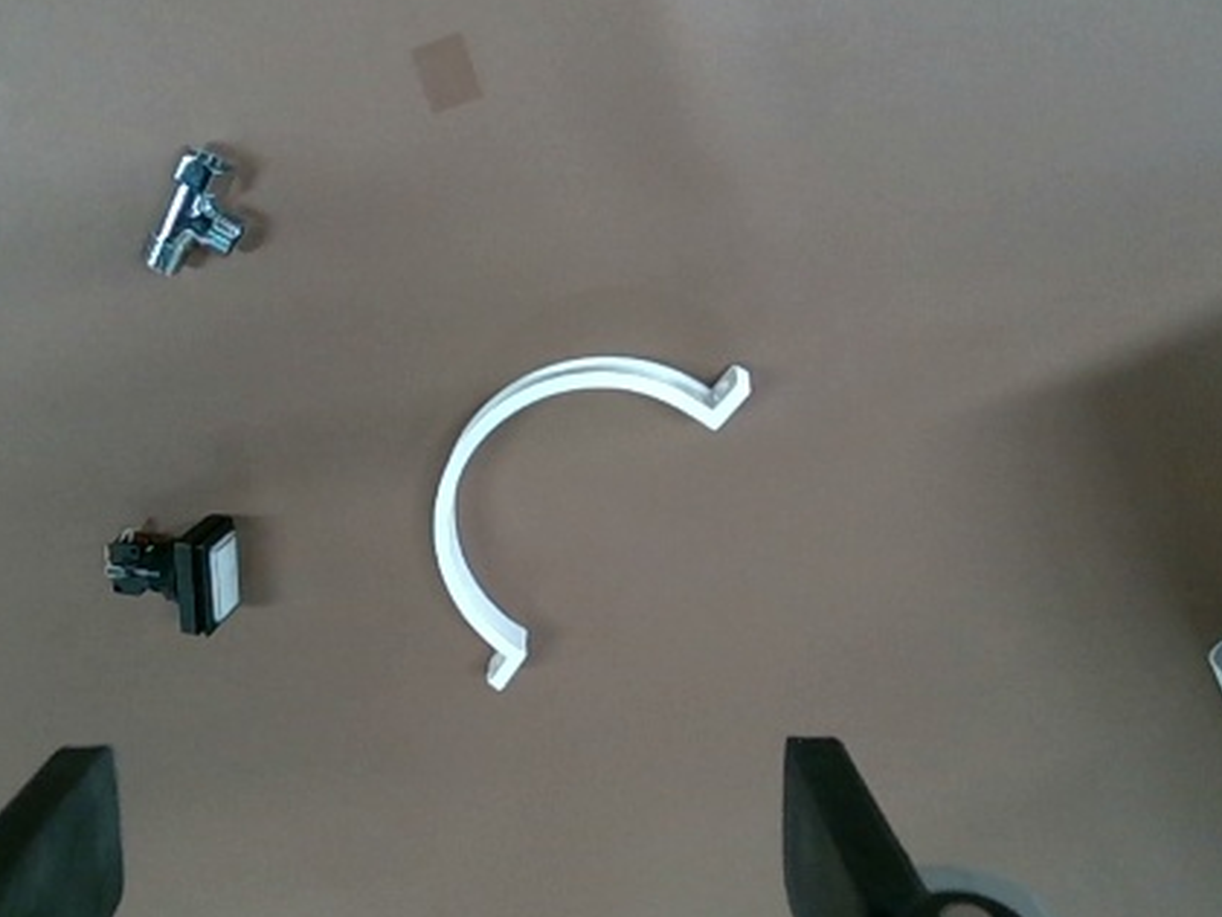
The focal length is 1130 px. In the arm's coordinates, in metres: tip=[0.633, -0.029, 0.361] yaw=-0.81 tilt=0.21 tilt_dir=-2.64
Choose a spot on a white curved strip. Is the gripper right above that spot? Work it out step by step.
White curved strip: at (625, 375)
Spot straight below the gripper: (547, 246)
Offset right in the picture ≈ 0.036 m
Offset up in the picture ≈ -0.059 m
Picture right, in the arm's axes = (cos(yaw), sin(yaw)) = (cos(-0.81), sin(-0.81)) = (0.689, -0.724)
Picture up, in the arm's axes = (-sin(yaw), cos(yaw)) = (0.724, 0.689)
Move = offset right × picture right + offset up × picture up = 0.036 × (0.689, -0.724) + (-0.059) × (0.724, 0.689) = (-0.018, -0.067) m
Target = tip + move = (0.633, -0.029) + (-0.018, -0.067) = (0.615, -0.096) m
Distance to move = √((-0.018)² + (-0.067)²) = 0.069 m
Lined up (within 0.02 m)? 0.069 ≥ 0.02, so no
